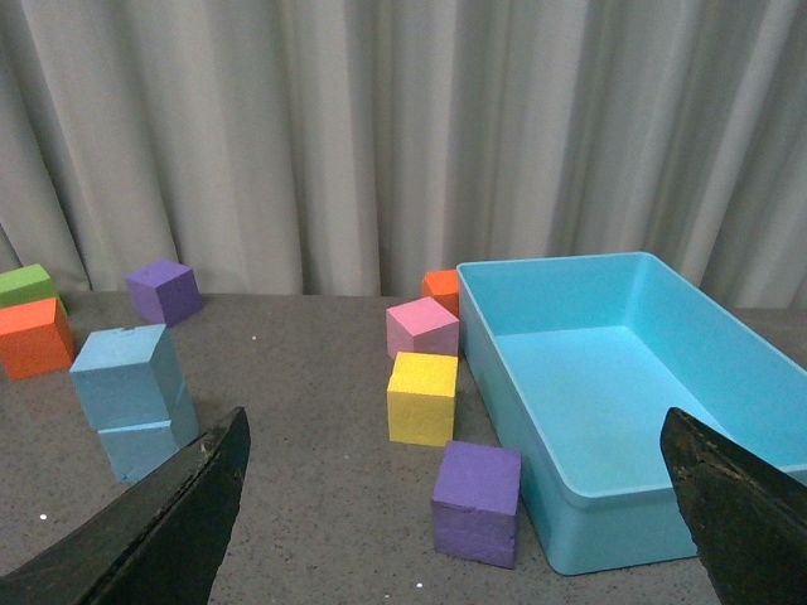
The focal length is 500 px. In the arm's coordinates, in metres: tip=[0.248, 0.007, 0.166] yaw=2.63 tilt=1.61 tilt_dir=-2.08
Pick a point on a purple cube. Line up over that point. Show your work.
Purple cube: at (474, 498)
Spot straight below the gripper: below the image
Gap right in the image ≈ 0.033 m
Gap up in the image ≈ 0.163 m
Image right, in the arm's axes = (cos(yaw), sin(yaw)) = (cos(2.63), sin(2.63)) = (-0.872, 0.490)
Image up, in the arm's axes = (-sin(yaw), cos(yaw)) = (-0.490, -0.872)
Move = gap right × image right + gap up × image up = 0.033 × (-0.872, 0.490) + 0.163 × (-0.490, -0.872) = (-0.109, -0.126) m
New position = tip + move = (0.248, 0.007) + (-0.109, -0.126) = (0.139, -0.119) m
Length of the move = √((-0.109)² + (-0.126)²) = 0.167 m
Lined up to begin with (within 0.02 m)? 0.167 ≥ 0.02, so no
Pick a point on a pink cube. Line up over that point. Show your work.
Pink cube: at (421, 327)
Spot straight below the gripper: below the image
Gap right in the image ≈ 0.002 m
Gap up in the image ≈ 0.376 m
Image right, in the arm's axes = (cos(yaw), sin(yaw)) = (cos(2.63), sin(2.63)) = (-0.872, 0.490)
Image up, in the arm's axes = (-sin(yaw), cos(yaw)) = (-0.490, -0.872)
Move = gap right × image right + gap up × image up = 0.002 × (-0.872, 0.490) + 0.376 × (-0.490, -0.872) = (-0.186, -0.327) m
New position = tip + move = (0.248, 0.007) + (-0.186, -0.327) = (0.062, -0.320) m
Length of the move = √((-0.186)² + (-0.327)²) = 0.376 m
Lined up to begin with (within 0.02 m)? 0.376 ≥ 0.02, so no
